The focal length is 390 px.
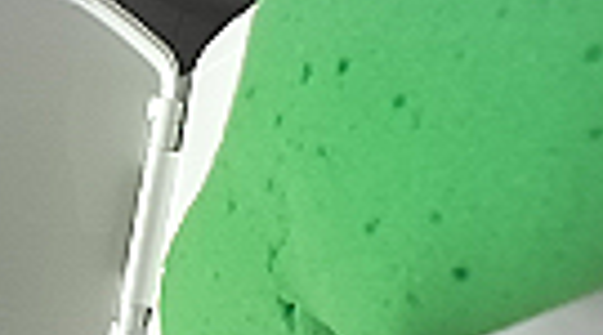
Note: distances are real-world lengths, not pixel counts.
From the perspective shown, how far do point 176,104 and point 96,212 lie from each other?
10.3cm

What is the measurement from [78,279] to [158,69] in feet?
0.57

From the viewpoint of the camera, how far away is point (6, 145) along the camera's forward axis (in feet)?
0.88

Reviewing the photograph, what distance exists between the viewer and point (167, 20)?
58.2 cm

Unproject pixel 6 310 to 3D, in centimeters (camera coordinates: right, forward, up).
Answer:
(-21.1, 27.4, -10.2)

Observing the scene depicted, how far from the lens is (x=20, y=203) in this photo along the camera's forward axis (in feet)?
0.90

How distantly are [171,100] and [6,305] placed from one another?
190mm

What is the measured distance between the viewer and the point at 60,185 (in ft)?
0.94

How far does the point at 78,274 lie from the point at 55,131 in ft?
0.36

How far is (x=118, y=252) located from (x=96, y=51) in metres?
0.15

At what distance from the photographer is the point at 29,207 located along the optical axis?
0.907ft

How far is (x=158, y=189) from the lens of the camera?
29.9 centimetres

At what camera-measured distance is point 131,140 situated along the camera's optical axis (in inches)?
12.10

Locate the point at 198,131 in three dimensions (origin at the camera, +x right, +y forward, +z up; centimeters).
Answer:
(-7.5, 28.6, 2.6)

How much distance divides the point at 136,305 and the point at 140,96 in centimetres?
16.5

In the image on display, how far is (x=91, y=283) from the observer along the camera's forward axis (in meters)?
0.30

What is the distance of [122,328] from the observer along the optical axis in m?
0.30

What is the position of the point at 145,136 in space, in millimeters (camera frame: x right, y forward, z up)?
(-125, 312, 25)
